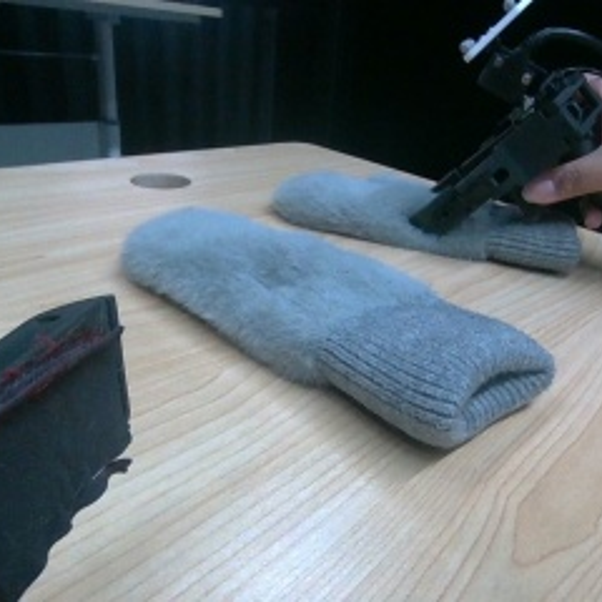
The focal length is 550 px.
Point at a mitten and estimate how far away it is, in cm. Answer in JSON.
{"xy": [359, 199], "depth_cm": 38.4}
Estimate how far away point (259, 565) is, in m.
0.148
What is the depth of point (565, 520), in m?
0.174
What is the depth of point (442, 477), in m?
0.186
